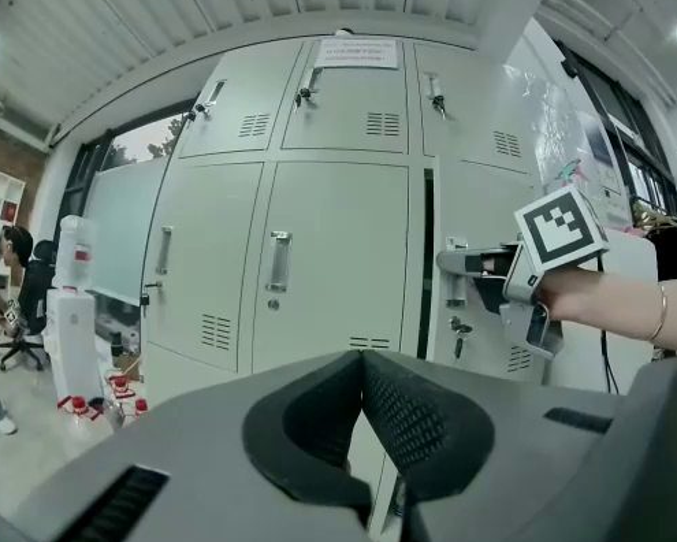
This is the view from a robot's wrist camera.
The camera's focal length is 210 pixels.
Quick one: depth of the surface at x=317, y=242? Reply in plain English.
Somewhere near 369 mm.
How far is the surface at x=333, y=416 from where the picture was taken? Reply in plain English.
Close to 85 mm.
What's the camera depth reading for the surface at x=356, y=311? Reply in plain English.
355 mm or so.
